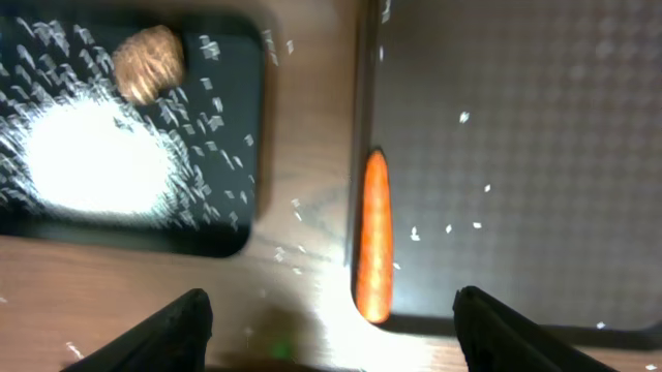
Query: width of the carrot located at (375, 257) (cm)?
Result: 2.4 centimetres
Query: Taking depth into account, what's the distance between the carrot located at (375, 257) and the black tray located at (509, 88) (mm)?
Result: 172 millimetres
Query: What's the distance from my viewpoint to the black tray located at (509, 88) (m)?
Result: 0.266 metres
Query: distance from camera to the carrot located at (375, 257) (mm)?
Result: 265 millimetres
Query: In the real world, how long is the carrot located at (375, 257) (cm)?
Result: 13.7 centimetres
